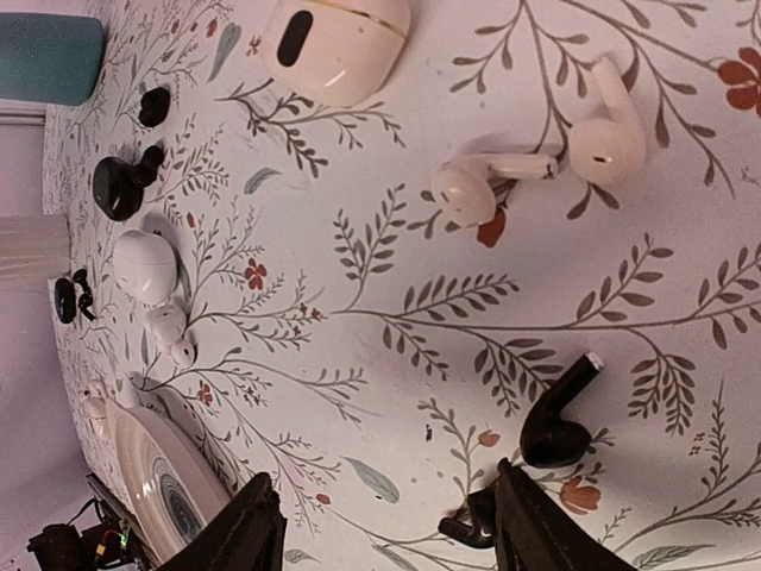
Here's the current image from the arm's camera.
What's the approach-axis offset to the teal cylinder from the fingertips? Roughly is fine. Still 0.27 meters.
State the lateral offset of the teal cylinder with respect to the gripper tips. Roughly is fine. Approximately 0.30 meters left.
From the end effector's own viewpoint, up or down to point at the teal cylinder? Needs to go up.
